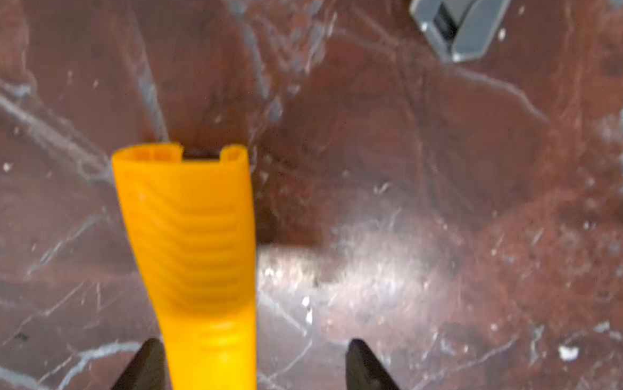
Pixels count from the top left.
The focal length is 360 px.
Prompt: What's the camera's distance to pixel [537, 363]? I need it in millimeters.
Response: 136 millimeters.

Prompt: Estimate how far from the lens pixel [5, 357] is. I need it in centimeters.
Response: 11.6 centimeters.

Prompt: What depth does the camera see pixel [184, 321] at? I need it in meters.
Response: 0.095 meters.

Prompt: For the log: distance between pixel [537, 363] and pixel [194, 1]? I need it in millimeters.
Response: 150 millimeters.

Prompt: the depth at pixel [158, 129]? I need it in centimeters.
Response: 9.3 centimeters.

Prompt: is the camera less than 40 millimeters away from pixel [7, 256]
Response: Nope.

